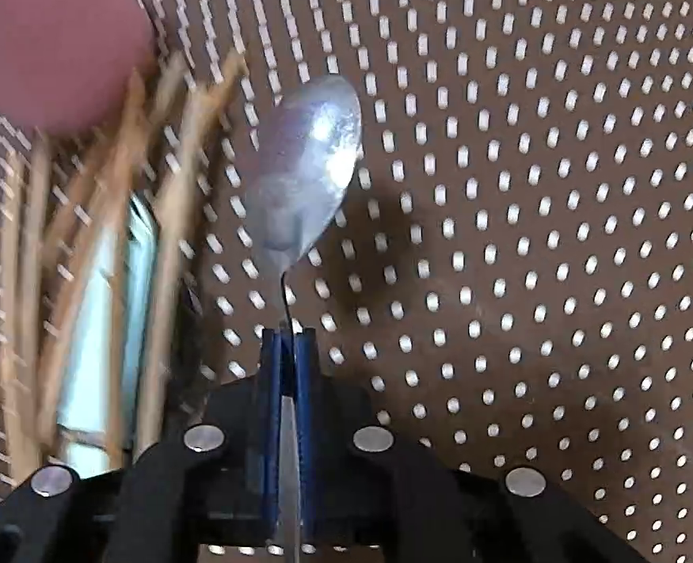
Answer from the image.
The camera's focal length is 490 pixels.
Query: Estimate the camera's range to the spot at pixel (351,458).
(A) 84 mm (B) 49 mm (C) 17 mm (D) 29 mm
Result: (A) 84 mm
Query: distance between the spot at pixel (554,337) and the spot at pixel (340,49)?
(A) 1526 mm (B) 148 mm (C) 701 mm (D) 322 mm
Result: (B) 148 mm
Query: Tell me the distance between the camera and the spot at pixel (441,88).
(A) 187 mm (B) 115 mm
Result: (A) 187 mm
Query: please estimate depth for the spot at pixel (554,337)
(A) 173 mm (B) 87 mm
Result: (A) 173 mm
Query: Straight-line distance, the spot at pixel (402,194) to the spot at pixel (485,179)?
(A) 21 mm (B) 33 mm (C) 13 mm
Result: (B) 33 mm
